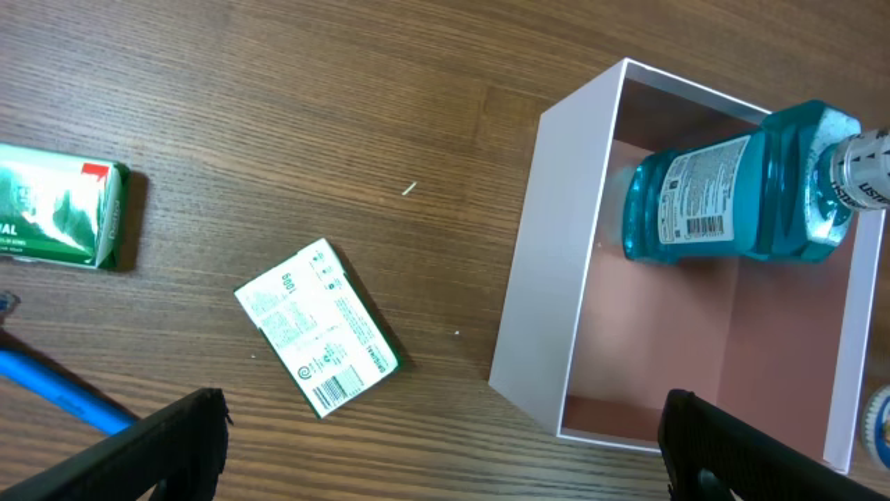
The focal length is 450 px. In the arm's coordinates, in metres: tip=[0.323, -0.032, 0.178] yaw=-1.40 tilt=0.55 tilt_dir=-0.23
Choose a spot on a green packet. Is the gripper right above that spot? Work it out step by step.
Green packet: pixel (63, 189)
Spot straight below the gripper: (374, 322)
Gap right in the image ≈ -0.155 m
Gap up in the image ≈ 0.066 m
Image right, in the arm's axes = (cos(yaw), sin(yaw)) = (cos(-1.40), sin(-1.40)) = (0.170, -0.985)
Image up, in the arm's axes = (-sin(yaw), cos(yaw)) = (0.985, 0.170)
Move = gap right * image right + gap up * image up = -0.155 * (0.170, -0.985) + 0.066 * (0.985, 0.170) = (0.039, 0.164) m
Target = tip + move = (0.323, -0.032) + (0.039, 0.164) = (0.362, 0.132) m
Distance to move = sqrt(0.039^2 + 0.164^2) = 0.169 m
Lined up (within 0.02 m)? 0.169 >= 0.02, so no
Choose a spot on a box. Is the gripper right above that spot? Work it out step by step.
Box: pixel (740, 331)
Spot straight below the gripper: (374, 322)
Gap right in the image ≈ 0.276 m
Gap up in the image ≈ -0.013 m
Image right, in the arm's axes = (cos(yaw), sin(yaw)) = (cos(-1.40), sin(-1.40)) = (0.170, -0.985)
Image up, in the arm's axes = (-sin(yaw), cos(yaw)) = (0.985, 0.170)
Move = gap right * image right + gap up * image up = 0.276 * (0.170, -0.985) + (-0.013) * (0.985, 0.170) = (0.034, -0.274) m
Target = tip + move = (0.323, -0.032) + (0.034, -0.274) = (0.357, -0.306) m
Distance to move = sqrt(0.034^2 + (-0.274)^2) = 0.276 m
Lined up (within 0.02 m)? 0.276 >= 0.02, so no
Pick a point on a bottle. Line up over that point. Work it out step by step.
Bottle: pixel (755, 195)
Spot straight below the gripper: (374, 322)
Gap right in the image ≈ 0.179 m
Gap up in the image ≈ 0.070 m
Image right, in the arm's axes = (cos(yaw), sin(yaw)) = (cos(-1.40), sin(-1.40)) = (0.170, -0.985)
Image up, in the arm's axes = (-sin(yaw), cos(yaw)) = (0.985, 0.170)
Move = gap right * image right + gap up * image up = 0.179 * (0.170, -0.985) + 0.070 * (0.985, 0.170) = (0.099, -0.164) m
Target = tip + move = (0.323, -0.032) + (0.099, -0.164) = (0.422, -0.196) m
Distance to move = sqrt(0.099^2 + (-0.164)^2) = 0.192 m
Lined up already (within 0.02 m)? 0.192 >= 0.02, so no
